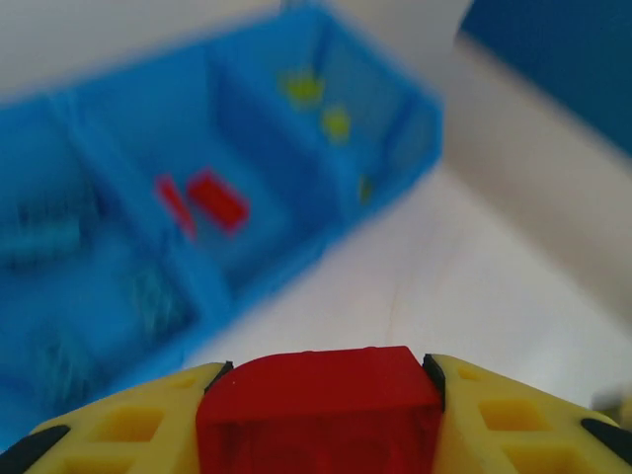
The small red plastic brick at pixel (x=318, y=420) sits 7 centimetres from the camera.
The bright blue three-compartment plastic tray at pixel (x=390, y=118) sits 46 centimetres from the camera.
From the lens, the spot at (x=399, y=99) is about 44 centimetres away.
